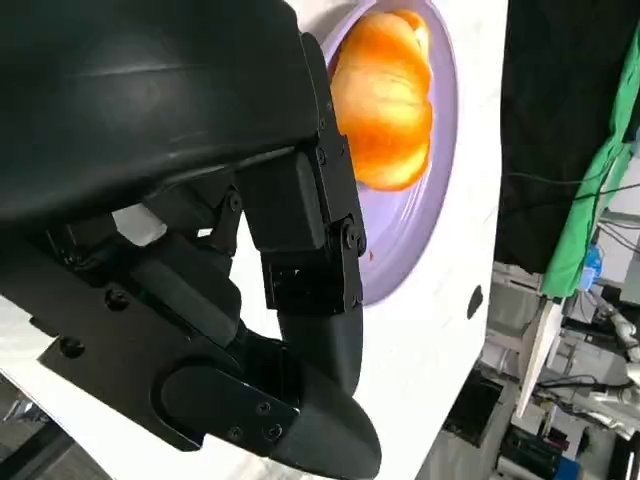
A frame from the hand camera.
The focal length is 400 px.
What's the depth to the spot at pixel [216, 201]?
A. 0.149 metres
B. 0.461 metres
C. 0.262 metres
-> A
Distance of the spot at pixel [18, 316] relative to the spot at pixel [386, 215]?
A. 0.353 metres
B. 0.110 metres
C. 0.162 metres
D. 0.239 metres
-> D
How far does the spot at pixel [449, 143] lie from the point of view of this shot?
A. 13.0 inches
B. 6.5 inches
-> A
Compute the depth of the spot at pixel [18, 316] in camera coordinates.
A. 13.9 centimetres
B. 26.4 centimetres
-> A
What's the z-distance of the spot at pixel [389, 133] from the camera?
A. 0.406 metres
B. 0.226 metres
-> B
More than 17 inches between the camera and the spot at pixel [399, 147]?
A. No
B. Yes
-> A
